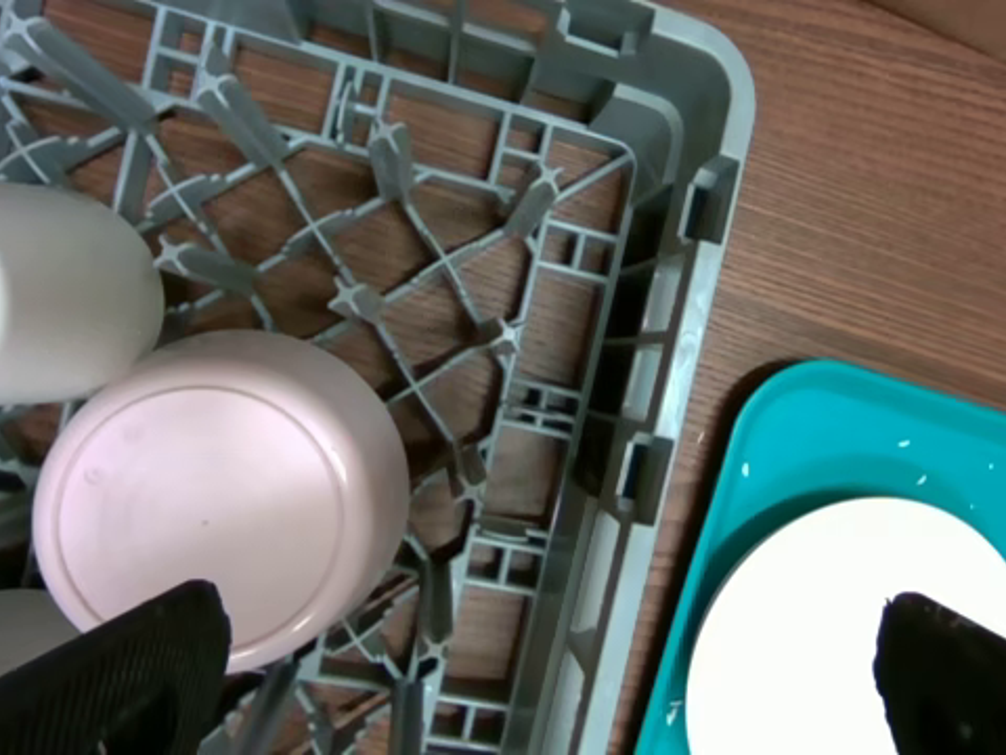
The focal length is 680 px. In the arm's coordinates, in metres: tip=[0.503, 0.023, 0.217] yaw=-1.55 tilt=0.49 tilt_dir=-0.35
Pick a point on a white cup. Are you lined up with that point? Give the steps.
White cup: at (19, 275)
Going straight down, the gripper lands at: (461, 455)
Error right in the picture ≈ -0.120 m
Error up in the picture ≈ 0.058 m
Picture right, in the arm's axes = (cos(yaw), sin(yaw)) = (cos(-1.55), sin(-1.55)) = (0.021, -1.000)
Picture up, in the arm's axes = (-sin(yaw), cos(yaw)) = (1.000, 0.021)
Move = error right × picture right + error up × picture up = -0.120 × (0.021, -1.000) + 0.058 × (1.000, 0.021) = (0.055, 0.121) m
New position = tip + move = (0.503, 0.023) + (0.055, 0.121) = (0.558, 0.144) m
Length of the move = √(0.055² + 0.121²) = 0.133 m
Lined up (within 0.02 m)? 0.133 ≥ 0.02, so no
